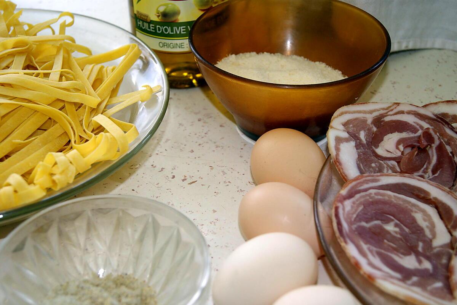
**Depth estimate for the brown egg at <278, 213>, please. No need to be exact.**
40 cm

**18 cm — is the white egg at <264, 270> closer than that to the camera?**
no

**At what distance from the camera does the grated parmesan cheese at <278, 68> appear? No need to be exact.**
52 cm

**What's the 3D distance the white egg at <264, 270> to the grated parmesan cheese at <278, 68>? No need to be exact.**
19 cm

